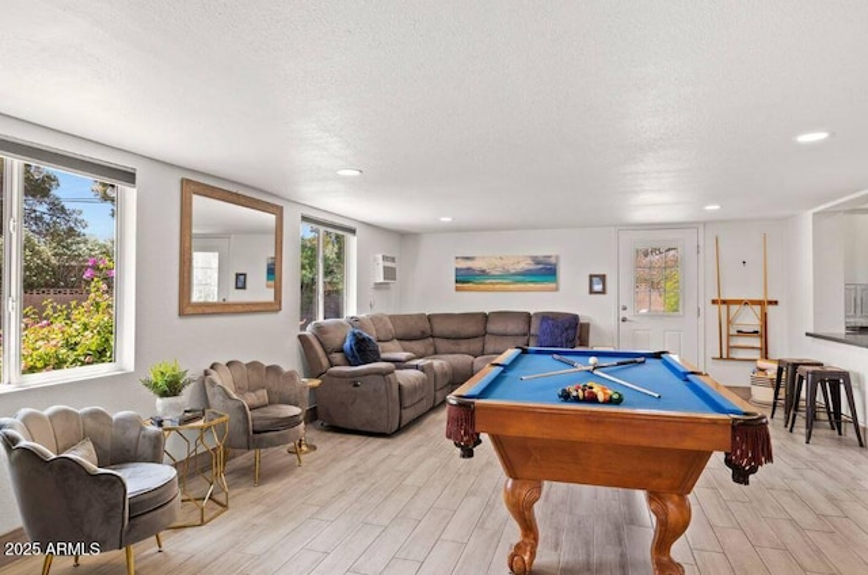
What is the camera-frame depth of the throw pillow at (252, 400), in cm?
389.7
